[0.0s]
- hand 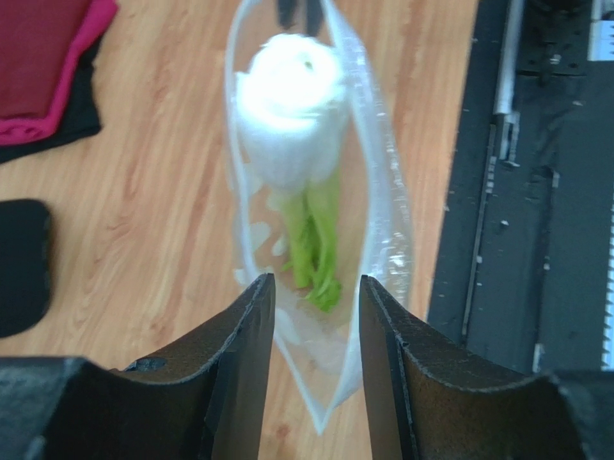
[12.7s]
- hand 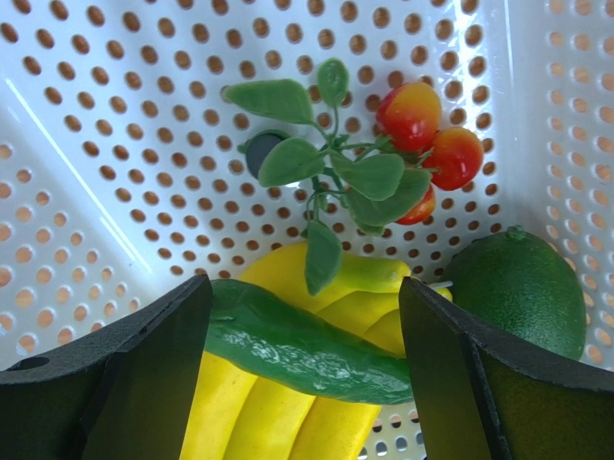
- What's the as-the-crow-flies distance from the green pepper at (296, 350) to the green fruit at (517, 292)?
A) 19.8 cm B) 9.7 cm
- B)
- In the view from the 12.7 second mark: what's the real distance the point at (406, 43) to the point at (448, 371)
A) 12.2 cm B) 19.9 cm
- A)
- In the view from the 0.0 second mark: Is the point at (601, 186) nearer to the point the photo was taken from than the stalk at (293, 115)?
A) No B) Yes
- A)
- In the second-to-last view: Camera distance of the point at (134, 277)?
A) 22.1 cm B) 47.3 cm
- B)
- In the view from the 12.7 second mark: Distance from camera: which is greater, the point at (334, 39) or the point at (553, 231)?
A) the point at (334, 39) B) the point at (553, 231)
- B)
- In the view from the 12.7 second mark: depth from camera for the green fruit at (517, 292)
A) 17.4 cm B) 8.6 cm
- A)
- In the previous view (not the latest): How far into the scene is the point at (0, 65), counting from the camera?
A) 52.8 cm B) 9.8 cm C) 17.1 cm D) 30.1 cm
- A)
